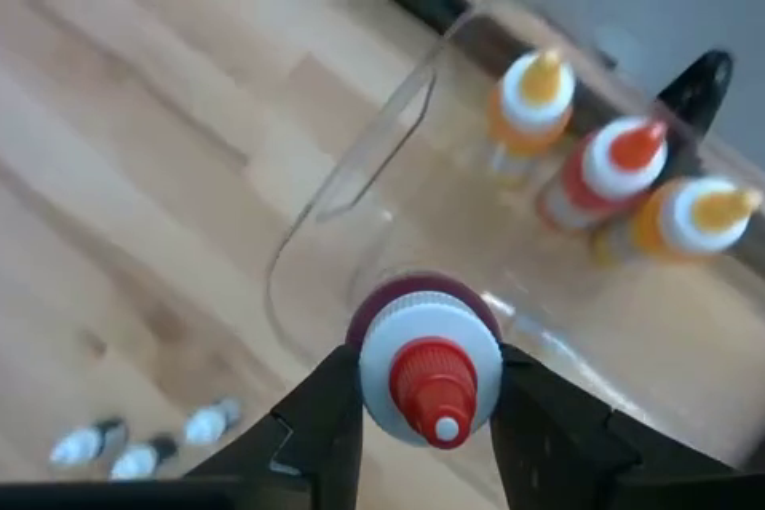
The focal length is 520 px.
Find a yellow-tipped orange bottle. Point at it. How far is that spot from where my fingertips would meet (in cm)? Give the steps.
Where the fingertips would meet: pixel (434, 374), depth ≈ 10.9 cm
Yellow-tipped orange bottle: pixel (692, 221), depth ≈ 18.9 cm
Ahead = object depth - fingertip depth = 18.9 - 10.9 = 8.0 cm
Right of the fingertips ≈ 10.2 cm
Down from the fingertips ≈ -4.2 cm
Distance = √(ahead² + right² + down²) = √(8.0² + 10.2² + (-4.2)²) = 13.6 cm
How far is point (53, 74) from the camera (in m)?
0.334
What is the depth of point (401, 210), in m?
0.302
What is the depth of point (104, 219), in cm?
32.5
